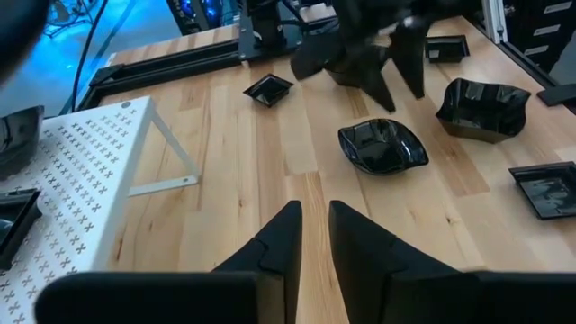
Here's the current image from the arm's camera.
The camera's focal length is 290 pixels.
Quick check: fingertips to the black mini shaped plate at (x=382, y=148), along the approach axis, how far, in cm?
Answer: 23.8 cm.
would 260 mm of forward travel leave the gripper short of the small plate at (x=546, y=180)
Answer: No.
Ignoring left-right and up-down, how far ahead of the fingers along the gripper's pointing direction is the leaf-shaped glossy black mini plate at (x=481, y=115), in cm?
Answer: 27.5 cm.
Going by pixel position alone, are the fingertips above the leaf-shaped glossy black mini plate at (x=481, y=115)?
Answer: No.
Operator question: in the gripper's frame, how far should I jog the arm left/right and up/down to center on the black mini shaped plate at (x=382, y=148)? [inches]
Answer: Right 3.9 in, then down 1.8 in.
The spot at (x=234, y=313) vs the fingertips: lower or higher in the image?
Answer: Lower.
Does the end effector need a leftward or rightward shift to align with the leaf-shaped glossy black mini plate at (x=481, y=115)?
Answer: Right.
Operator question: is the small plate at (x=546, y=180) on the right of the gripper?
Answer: Yes.
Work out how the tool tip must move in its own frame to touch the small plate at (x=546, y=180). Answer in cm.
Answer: Right 25.6 cm, then down 6.2 cm, then forward 18.1 cm.
